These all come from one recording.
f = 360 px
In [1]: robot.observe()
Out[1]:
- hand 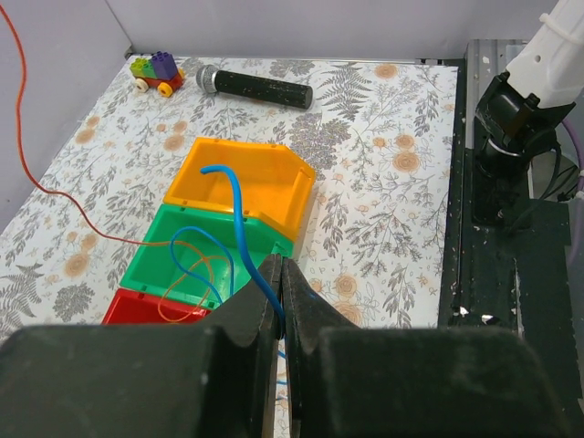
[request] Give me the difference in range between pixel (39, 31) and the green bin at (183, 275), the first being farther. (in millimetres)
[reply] 140 millimetres
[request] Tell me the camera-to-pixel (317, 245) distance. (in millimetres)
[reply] 498 millimetres
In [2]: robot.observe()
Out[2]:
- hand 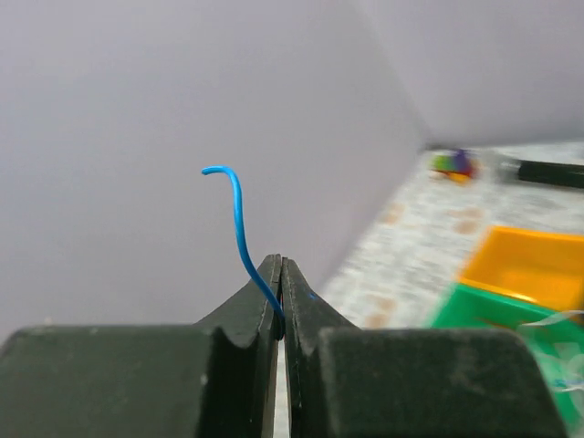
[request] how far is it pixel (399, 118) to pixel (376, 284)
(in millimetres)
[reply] 460 millimetres
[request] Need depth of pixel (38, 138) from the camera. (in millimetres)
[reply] 563 millimetres
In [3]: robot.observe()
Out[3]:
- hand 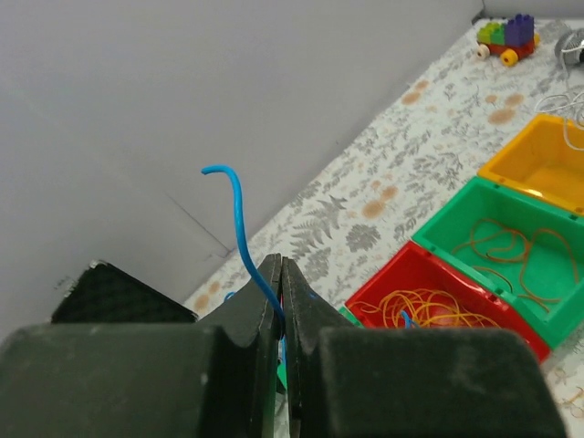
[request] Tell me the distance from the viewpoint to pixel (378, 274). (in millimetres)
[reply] 455 millimetres
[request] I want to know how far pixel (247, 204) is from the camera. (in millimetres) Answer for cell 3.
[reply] 741 millimetres
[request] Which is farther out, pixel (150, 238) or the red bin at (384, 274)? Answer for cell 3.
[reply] pixel (150, 238)
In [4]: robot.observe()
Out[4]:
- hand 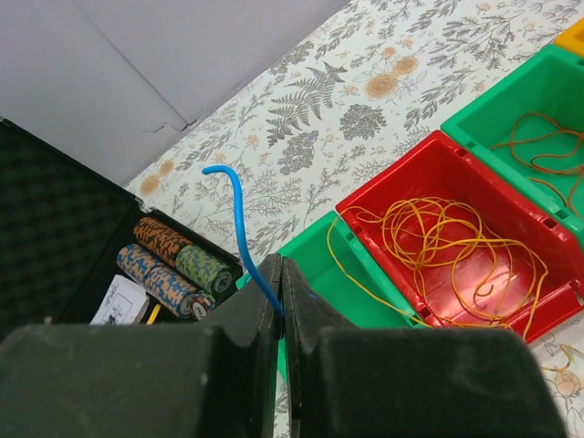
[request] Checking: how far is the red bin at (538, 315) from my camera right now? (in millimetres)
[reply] 271 millimetres
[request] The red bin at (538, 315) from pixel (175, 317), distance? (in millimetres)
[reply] 362 millimetres
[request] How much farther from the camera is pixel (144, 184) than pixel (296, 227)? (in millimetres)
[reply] 153 millimetres
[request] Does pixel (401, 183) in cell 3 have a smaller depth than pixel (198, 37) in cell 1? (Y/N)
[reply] Y
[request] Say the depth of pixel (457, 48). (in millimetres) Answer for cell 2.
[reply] 758 millimetres
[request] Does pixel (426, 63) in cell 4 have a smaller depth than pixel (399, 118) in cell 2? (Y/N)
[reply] Y
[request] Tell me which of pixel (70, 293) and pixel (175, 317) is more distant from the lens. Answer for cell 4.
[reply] pixel (70, 293)
